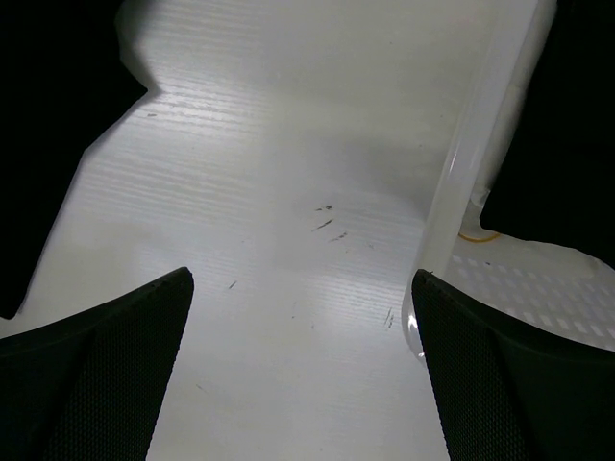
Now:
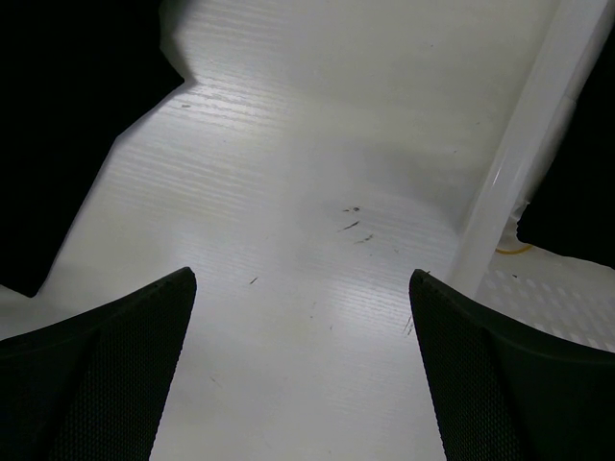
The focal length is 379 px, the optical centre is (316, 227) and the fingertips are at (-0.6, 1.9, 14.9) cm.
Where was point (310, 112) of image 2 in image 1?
[277, 114]
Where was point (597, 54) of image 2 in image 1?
[541, 42]
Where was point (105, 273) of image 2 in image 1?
[84, 288]
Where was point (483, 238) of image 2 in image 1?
[446, 227]
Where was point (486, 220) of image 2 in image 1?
[446, 209]
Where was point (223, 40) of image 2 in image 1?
[184, 48]
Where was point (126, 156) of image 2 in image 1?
[95, 168]
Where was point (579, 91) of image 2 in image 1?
[528, 80]
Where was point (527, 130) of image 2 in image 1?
[477, 120]
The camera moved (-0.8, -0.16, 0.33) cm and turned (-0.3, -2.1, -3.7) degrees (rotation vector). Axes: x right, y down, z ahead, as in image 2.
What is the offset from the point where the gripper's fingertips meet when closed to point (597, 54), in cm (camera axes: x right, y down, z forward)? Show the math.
Match in image 1: (541, 42)
Lens distortion: small
Without the rotation = (541, 42) rotated by (0.3, 2.1, 3.7) degrees = (573, 51)
Parallax in x = 573 − 597 = -24 px
Pixels from centre = 573 − 316 = 257 px
Depth = (focal length × move right − pixels from centre × move ahead) ÷ parallax = (379 × (-0.8) − 257 × 0.33) ÷ (-24) = (-303.2 − 84.81) ÷ (-24) = -388.01 ÷ (-24) = 16.2 cm
Right of the camera ≈ 12.2 cm
Down from the camera ≈ -7.5 cm
Offset = (right, down, depth) − fingertips = (12.2, -7.5, 16.2) − (-0.6, 1.9, 14.9) = (12.8, -9.4, 1.3) cm
Between the fingers? no
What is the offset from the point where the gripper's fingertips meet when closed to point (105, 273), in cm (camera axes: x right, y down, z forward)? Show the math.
Match in image 1: (84, 288)
Lens distortion: small
Without the rotation = (84, 288) rotated by (0.3, 2.1, 3.7) degrees = (100, 270)
Parallax in x = 100 − 105 = -5 px, too small to triangulate
Depth by eye ≈ 27.6 cm
Right of the camera ≈ -15.6 cm
Down from the camera ≈ 3.4 cm
Offset = (right, down, depth) − fingertips = (-15.6, 3.4, 27.6) − (-0.6, 1.9, 14.9) = (-15.0, 1.5, 12.7) cm
Between the fingers? no
